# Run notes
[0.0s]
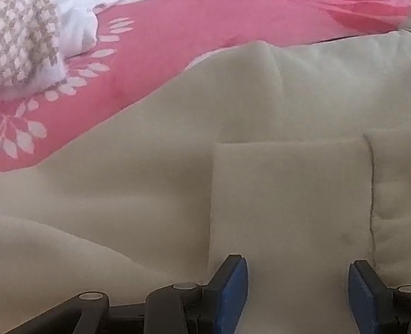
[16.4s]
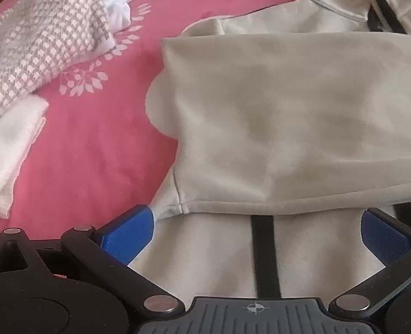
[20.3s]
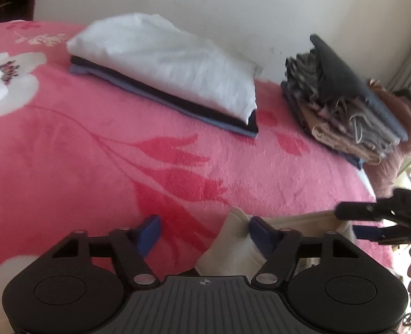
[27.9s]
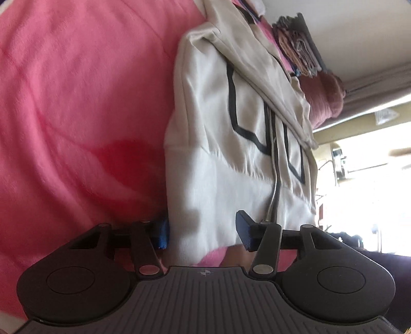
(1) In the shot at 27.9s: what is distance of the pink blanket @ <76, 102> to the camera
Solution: 0.092 m
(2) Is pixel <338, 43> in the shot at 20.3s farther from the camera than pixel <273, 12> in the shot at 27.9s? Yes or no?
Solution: no
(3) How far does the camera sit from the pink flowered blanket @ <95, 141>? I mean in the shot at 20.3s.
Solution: 0.179 m
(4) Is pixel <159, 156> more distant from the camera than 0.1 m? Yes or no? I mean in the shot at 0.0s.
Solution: yes
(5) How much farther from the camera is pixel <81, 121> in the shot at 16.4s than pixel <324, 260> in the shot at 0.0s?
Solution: 0.181 m
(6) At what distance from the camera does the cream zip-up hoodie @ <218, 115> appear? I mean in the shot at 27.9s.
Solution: 0.199 m
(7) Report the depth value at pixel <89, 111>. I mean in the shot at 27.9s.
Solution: 0.100 m
